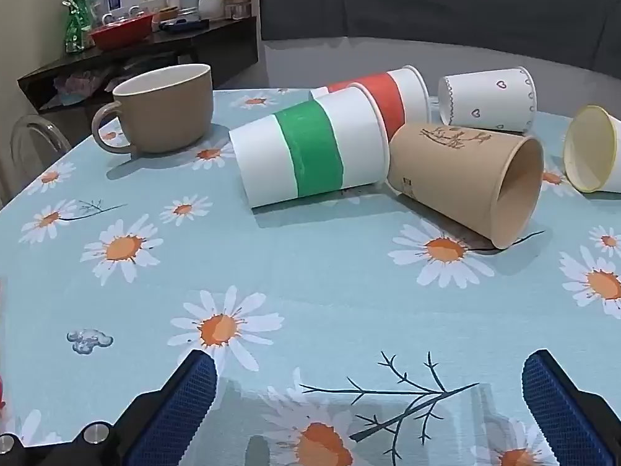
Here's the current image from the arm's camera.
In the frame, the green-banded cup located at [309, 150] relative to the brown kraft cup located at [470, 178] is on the left.
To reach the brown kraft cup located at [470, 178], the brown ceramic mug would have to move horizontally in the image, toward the right.
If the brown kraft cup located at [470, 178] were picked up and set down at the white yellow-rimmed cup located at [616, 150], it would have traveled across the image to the right.
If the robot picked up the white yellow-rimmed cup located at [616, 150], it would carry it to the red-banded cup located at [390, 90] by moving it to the left in the frame.
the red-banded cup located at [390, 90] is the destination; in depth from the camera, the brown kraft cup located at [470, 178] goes farther
